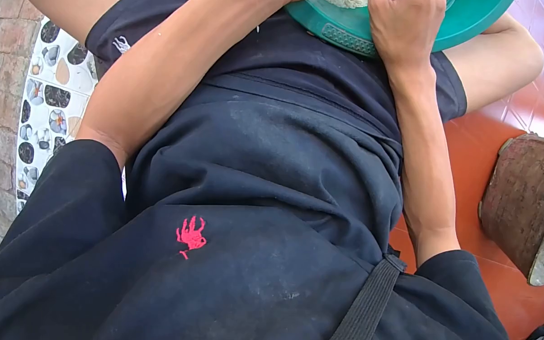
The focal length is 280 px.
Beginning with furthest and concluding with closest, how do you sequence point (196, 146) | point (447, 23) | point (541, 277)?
1. point (541, 277)
2. point (447, 23)
3. point (196, 146)

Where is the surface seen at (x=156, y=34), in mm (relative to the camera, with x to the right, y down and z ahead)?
(-97, -114, 198)

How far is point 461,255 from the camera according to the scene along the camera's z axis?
259mm

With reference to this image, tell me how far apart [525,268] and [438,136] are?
414mm

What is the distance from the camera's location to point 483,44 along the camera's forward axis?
0.292m

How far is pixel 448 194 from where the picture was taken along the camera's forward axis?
0.294 meters

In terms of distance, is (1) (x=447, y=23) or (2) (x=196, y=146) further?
(1) (x=447, y=23)

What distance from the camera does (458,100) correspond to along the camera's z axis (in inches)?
12.01

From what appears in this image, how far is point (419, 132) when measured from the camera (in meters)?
0.264

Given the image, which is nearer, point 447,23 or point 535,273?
point 447,23

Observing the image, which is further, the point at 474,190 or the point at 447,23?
the point at 474,190

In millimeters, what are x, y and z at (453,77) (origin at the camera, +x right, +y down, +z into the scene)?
(232, -126, 291)

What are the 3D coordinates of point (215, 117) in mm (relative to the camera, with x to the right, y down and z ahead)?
(-46, -43, 222)

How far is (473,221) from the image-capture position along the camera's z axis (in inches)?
21.21

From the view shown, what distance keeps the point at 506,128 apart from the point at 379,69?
459 millimetres

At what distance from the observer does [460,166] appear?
0.481 metres

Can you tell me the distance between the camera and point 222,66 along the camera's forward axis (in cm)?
24.8

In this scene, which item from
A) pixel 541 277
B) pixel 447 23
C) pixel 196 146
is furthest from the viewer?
pixel 541 277

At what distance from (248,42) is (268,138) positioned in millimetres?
109

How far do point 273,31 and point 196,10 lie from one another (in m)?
0.090

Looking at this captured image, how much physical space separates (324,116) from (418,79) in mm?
107

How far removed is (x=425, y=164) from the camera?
11.05 inches

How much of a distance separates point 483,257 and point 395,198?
0.578m
